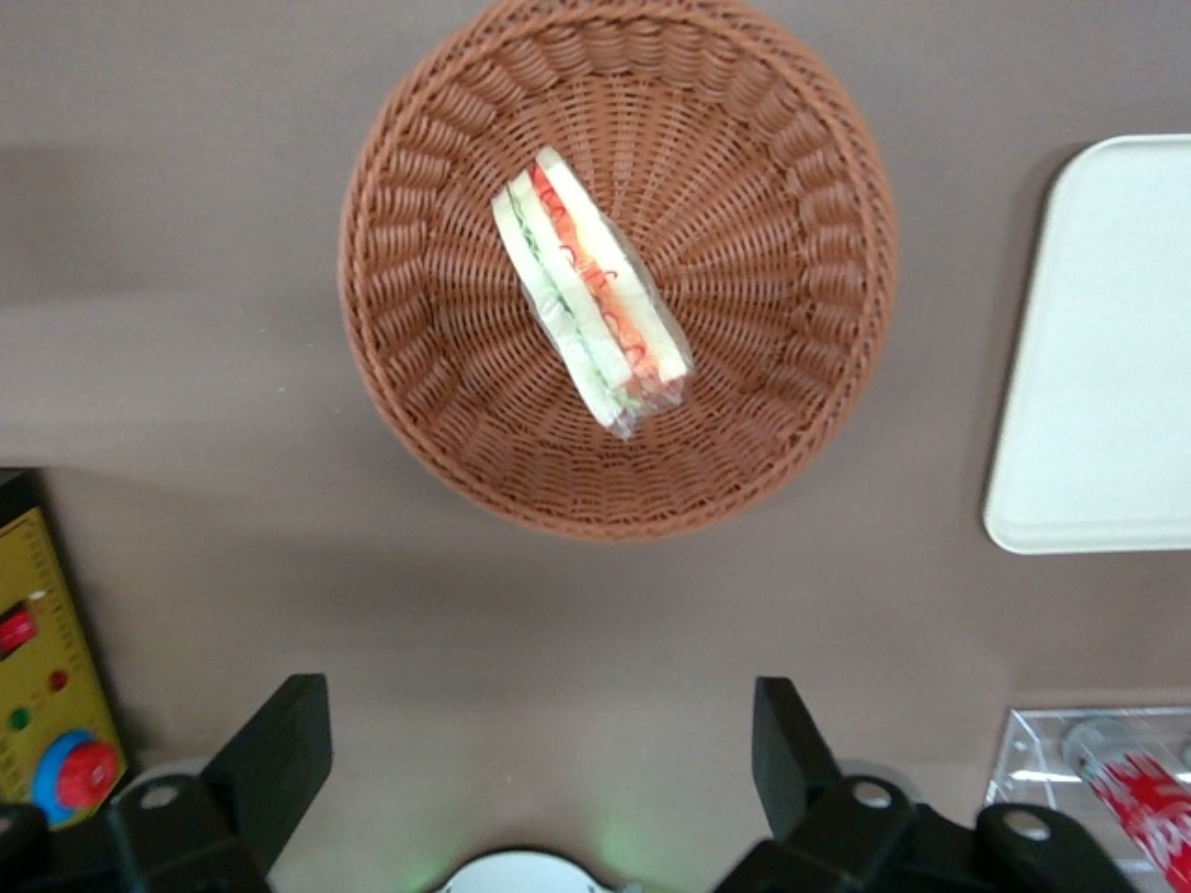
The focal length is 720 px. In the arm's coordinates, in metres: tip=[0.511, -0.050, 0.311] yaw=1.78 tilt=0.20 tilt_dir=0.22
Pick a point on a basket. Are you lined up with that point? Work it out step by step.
Basket: at (713, 138)
Going straight down, the gripper lands at: (576, 362)
Offset right in the image ≈ 0.076 m
Offset up in the image ≈ 0.127 m
Image right, in the arm's axes = (cos(yaw), sin(yaw)) = (cos(1.78), sin(1.78)) = (-0.208, 0.978)
Image up, in the arm's axes = (-sin(yaw), cos(yaw)) = (-0.978, -0.208)
Move = offset right × image right + offset up × image up = 0.076 × (-0.208, 0.978) + 0.127 × (-0.978, -0.208) = (-0.140, 0.048) m
Goal = tip + move = (0.511, -0.050) + (-0.140, 0.048) = (0.371, -0.002) m
Length of the move = √((-0.140)² + 0.048²) = 0.148 m
Lined up (within 0.02 m)? 0.148 ≥ 0.02, so no
